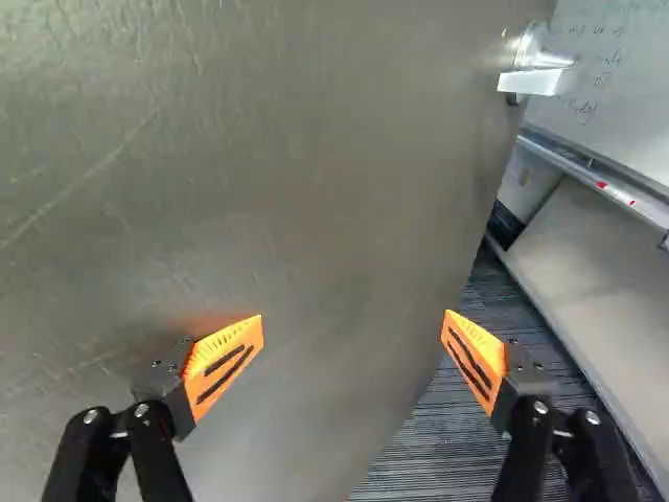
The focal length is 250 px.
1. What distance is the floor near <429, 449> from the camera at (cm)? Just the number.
82.4
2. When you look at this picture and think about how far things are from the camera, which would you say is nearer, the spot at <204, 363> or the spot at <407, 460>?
spot at <204, 363>
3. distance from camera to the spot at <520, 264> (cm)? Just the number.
134.7
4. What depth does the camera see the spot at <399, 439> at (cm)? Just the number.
85.2
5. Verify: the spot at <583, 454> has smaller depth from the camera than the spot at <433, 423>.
yes
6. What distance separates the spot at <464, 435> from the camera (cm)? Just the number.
85.3
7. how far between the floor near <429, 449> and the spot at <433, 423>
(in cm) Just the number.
8.3
